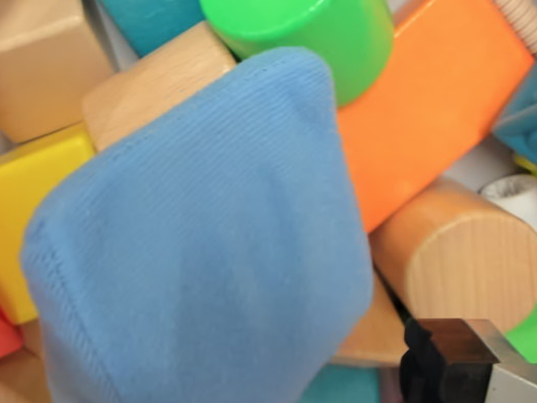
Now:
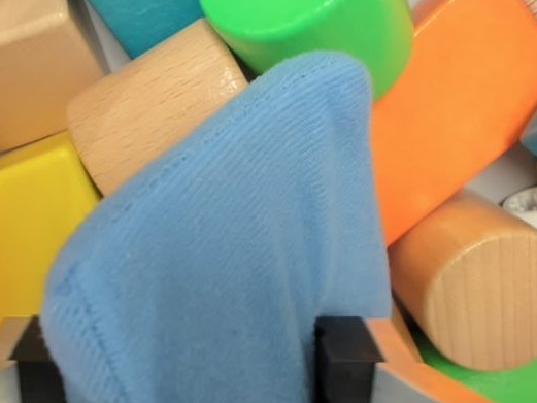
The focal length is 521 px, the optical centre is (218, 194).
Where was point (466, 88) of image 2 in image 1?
[443, 84]
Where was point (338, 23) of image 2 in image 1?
[323, 25]
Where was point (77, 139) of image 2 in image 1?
[92, 130]
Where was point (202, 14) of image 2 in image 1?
[203, 18]
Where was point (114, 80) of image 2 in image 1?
[124, 77]
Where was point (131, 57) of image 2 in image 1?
[139, 56]
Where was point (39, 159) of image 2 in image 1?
[57, 147]
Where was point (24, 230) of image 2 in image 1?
hidden
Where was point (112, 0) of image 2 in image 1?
[123, 4]
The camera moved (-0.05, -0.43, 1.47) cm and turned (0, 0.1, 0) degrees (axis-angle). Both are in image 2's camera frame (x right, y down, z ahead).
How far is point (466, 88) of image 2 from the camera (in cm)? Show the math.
Same point in image 1: (443, 84)
Lens distortion: small
Without the rotation = (443, 84) rotated by (0, -0.1, 0) degrees = (442, 84)
Shift in x = 442 - 466 = -24 px
Pixels from centre = 442 - 218 = 224 px
Depth = (focal length × move right - pixels from centre × move ahead) / shift = (521 × (-0.05) - 224 × 1.47) / (-24) = (-26.05 - 329.28) / (-24) = -355.33 / (-24) = 14.8 cm
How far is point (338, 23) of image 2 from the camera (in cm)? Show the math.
Same point in image 1: (323, 25)
Lens distortion: small
Without the rotation = (323, 25) rotated by (0, -0.1, 0) degrees = (322, 25)
Shift in x = 322 - 338 = -16 px
Pixels from centre = 322 - 218 = 104 px
Depth = (focal length × move right - pixels from centre × move ahead) / shift = (521 × (-0.05) - 104 × 1.47) / (-16) = (-26.05 - 152.88) / (-16) = -178.93 / (-16) = 11.2 cm
